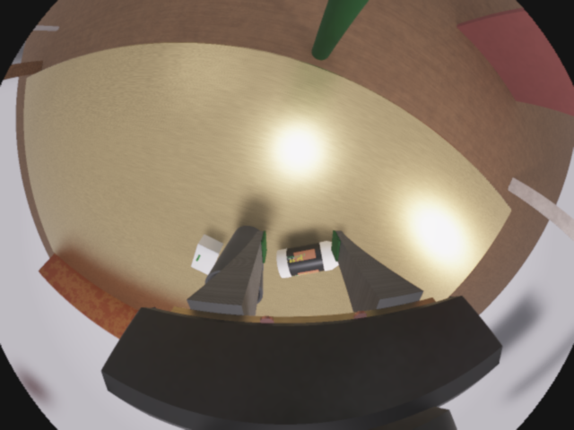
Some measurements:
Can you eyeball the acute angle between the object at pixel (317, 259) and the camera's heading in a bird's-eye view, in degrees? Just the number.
73

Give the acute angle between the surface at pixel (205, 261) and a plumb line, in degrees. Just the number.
90

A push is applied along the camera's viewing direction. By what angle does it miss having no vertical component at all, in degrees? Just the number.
61

